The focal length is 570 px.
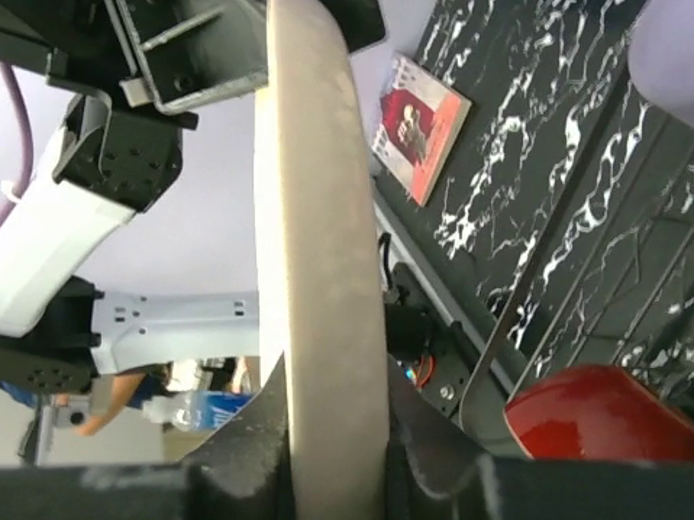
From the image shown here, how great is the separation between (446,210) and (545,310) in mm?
188

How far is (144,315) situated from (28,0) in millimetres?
305

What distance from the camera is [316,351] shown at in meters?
0.083

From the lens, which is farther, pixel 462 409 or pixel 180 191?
pixel 180 191

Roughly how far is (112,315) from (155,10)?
0.360m

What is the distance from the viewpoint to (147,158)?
0.324m

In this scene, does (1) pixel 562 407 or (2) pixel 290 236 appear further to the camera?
(1) pixel 562 407

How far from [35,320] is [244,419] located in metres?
0.410

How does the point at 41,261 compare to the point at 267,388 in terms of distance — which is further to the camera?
the point at 41,261

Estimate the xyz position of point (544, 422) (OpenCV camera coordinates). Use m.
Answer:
(0.105, 0.086, 0.297)

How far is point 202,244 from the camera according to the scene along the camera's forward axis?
0.844 metres

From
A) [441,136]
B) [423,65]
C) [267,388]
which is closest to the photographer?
[267,388]

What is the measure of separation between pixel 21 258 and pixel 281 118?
1.191 feet

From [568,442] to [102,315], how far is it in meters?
0.394

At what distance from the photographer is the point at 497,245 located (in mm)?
542

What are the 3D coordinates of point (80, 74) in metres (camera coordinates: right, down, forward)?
(-0.137, -0.095, 0.294)

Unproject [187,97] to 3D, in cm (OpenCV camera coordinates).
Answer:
(-5.5, -5.6, 19.7)

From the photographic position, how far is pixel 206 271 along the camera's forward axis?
87.8 cm

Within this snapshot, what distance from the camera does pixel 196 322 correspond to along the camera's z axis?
0.514 metres

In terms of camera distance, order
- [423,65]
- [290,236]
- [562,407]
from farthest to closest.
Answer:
[423,65]
[562,407]
[290,236]

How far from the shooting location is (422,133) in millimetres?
676

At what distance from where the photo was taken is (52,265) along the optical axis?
393mm

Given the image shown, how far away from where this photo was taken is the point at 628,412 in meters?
0.285
